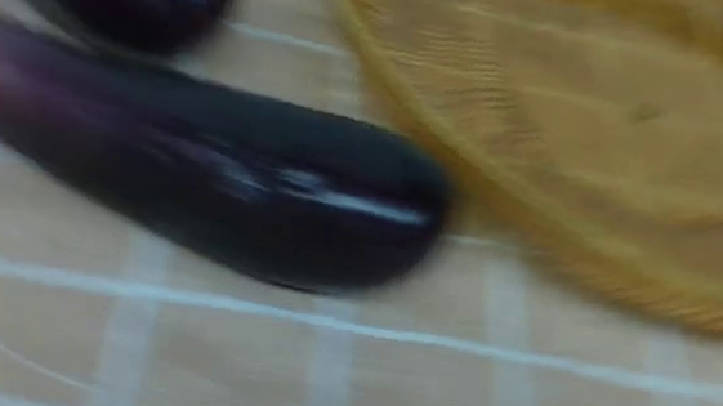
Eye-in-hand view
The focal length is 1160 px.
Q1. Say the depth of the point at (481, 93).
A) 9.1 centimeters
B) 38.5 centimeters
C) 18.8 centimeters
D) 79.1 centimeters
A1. B

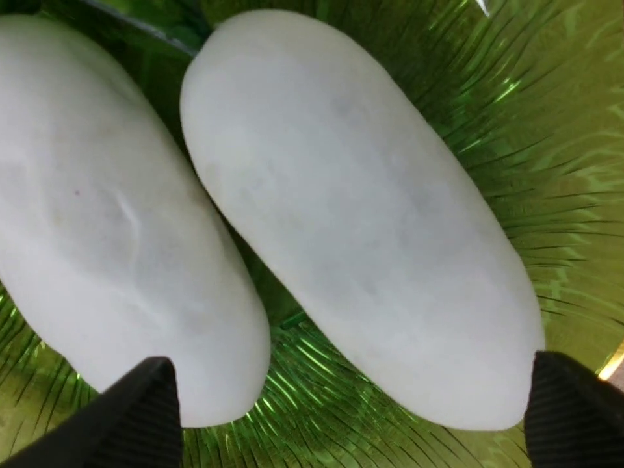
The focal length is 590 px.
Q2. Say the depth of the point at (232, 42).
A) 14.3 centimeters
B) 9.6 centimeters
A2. A

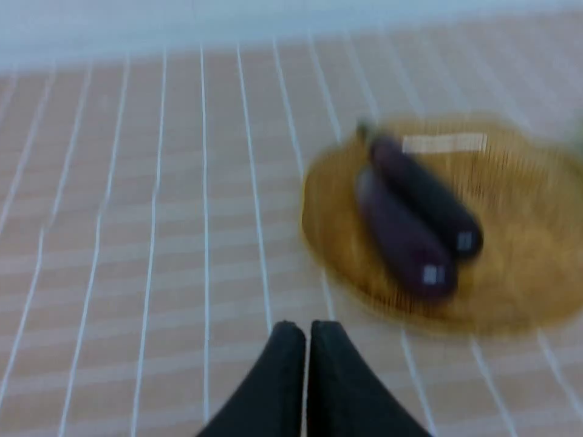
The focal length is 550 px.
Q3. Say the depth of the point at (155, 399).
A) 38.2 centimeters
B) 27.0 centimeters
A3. A

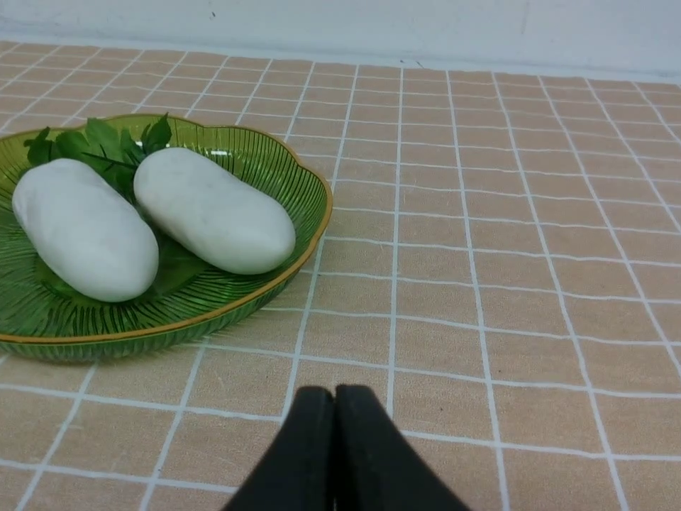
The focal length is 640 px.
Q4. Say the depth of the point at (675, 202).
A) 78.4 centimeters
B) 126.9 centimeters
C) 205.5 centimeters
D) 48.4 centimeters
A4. D

